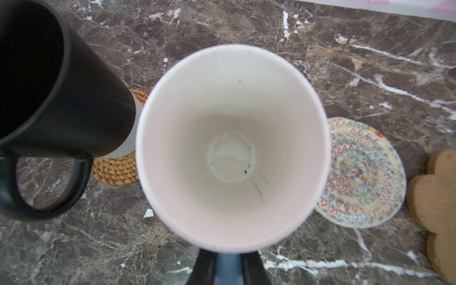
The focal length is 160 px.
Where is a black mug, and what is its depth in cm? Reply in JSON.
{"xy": [67, 103], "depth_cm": 8.7}
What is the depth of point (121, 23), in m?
0.221
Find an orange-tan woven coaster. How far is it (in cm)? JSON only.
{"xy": [113, 171], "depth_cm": 17.6}
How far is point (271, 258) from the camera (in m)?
0.158
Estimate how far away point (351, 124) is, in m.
0.173
